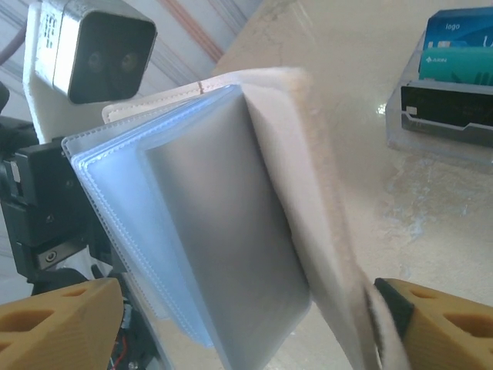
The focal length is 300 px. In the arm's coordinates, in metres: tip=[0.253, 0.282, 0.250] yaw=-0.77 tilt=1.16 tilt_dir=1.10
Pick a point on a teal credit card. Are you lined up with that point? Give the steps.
Teal credit card: at (444, 65)
Spot straight below the gripper: (406, 354)
Gap right in the picture ~ 0.113 m
Gap up in the picture ~ 0.234 m
Picture right, in the arm's axes = (cos(yaw), sin(yaw)) = (cos(-0.77), sin(-0.77)) = (0.718, -0.696)
Picture up, in the arm's axes = (-sin(yaw), cos(yaw)) = (0.696, 0.718)
Move = gap right * picture right + gap up * picture up = 0.113 * (0.718, -0.696) + 0.234 * (0.696, 0.718) = (0.244, 0.089) m
New position = tip + move = (0.253, 0.282) + (0.244, 0.089) = (0.497, 0.371) m
Length of the move = sqrt(0.244**2 + 0.089**2) = 0.260 m
Lined up (within 0.02 m)? 0.260 >= 0.02, so no
